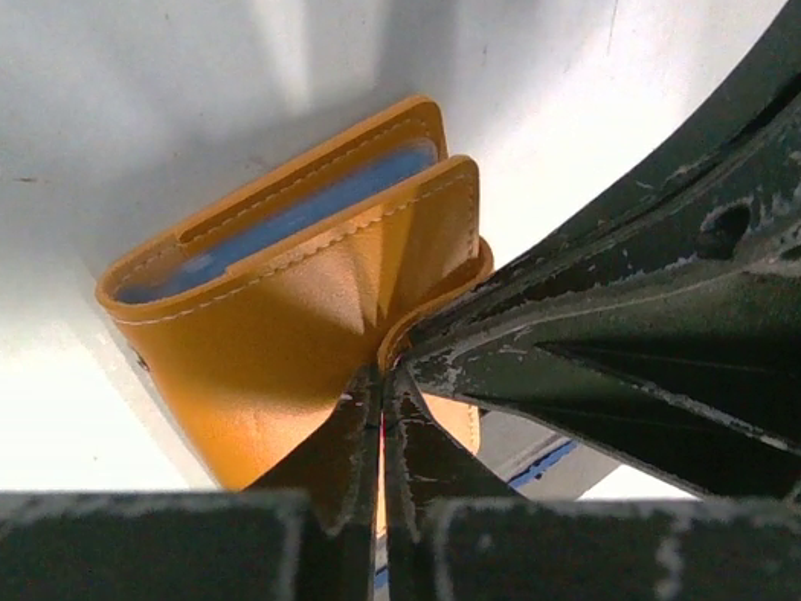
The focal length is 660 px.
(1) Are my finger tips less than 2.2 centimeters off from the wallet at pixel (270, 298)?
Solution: No.
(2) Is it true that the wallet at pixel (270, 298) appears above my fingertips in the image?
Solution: Yes.
